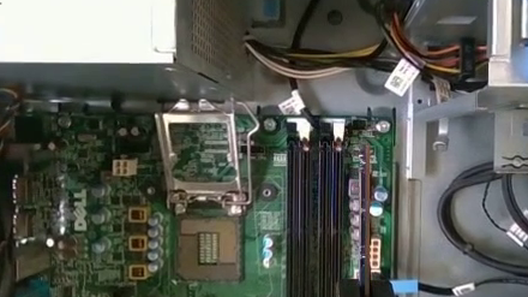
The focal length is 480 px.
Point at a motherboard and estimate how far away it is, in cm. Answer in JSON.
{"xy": [151, 277], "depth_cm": 30.6}
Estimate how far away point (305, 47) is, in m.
0.308
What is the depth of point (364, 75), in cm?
31.0
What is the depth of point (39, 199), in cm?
30.3
